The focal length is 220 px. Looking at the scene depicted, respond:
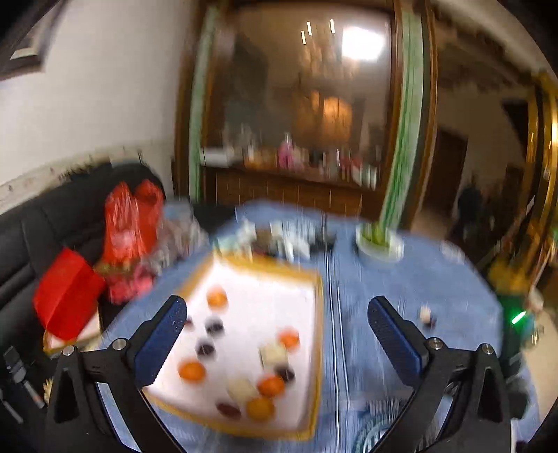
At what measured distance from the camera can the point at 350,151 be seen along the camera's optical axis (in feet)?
4.247

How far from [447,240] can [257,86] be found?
3.477 metres

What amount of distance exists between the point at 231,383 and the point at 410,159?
60.69 inches

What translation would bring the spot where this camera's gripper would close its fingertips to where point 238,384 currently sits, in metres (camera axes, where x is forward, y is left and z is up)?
(0.079, 0.047, -0.146)

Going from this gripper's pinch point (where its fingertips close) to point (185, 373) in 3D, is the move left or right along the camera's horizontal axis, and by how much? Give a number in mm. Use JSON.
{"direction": "left", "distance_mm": 113}

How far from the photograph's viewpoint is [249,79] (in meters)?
1.248

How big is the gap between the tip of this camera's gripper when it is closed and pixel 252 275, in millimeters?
318

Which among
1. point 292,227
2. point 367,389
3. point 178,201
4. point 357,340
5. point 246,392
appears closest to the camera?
point 246,392

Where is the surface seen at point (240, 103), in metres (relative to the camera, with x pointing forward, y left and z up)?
(1.346, 0.273, 0.961)

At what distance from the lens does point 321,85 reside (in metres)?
1.154

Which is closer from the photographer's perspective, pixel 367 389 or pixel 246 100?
pixel 367 389

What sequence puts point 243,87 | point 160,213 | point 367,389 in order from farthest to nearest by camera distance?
1. point 243,87
2. point 160,213
3. point 367,389

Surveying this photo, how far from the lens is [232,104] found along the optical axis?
1361mm

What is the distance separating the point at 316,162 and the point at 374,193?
444 millimetres

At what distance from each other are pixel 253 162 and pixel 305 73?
0.736 metres

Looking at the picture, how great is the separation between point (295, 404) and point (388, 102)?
5.094 feet

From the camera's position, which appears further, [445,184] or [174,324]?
[445,184]

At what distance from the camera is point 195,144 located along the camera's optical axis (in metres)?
1.489

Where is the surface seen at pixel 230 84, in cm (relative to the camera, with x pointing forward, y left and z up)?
(129.2, 35.4, 111.8)

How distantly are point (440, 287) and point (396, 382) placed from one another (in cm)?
35.3

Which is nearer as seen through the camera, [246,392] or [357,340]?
[246,392]

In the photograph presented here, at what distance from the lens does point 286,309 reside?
37.2 centimetres

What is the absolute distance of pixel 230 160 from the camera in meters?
1.299

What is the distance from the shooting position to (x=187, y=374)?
0.206 m

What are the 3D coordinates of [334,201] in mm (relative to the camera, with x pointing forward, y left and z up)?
(1276, -352, 201)

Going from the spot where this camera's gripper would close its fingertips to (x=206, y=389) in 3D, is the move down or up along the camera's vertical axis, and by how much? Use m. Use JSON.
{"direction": "down", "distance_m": 0.167}

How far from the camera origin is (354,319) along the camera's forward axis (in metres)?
0.347
